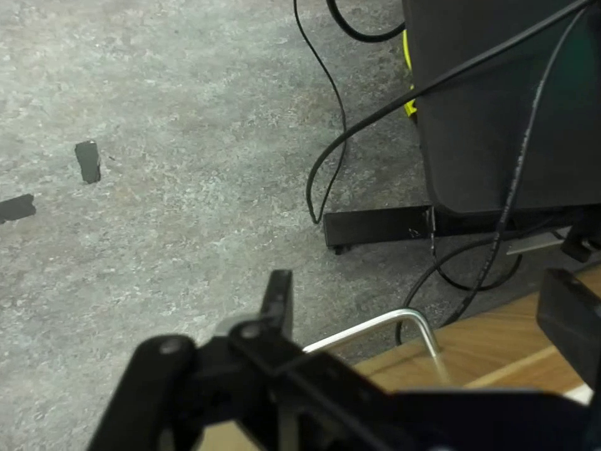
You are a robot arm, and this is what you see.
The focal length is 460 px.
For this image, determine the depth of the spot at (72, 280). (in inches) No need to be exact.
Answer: It's about 38 inches away.
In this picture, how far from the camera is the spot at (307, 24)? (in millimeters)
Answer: That's 1085 millimeters.
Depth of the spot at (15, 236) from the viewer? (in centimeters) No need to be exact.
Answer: Around 99 centimeters.
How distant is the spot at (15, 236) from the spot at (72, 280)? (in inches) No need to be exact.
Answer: Straight line: 6 inches.
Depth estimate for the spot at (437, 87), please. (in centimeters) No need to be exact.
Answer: I'd say 30 centimeters.
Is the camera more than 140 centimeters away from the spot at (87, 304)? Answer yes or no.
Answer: no
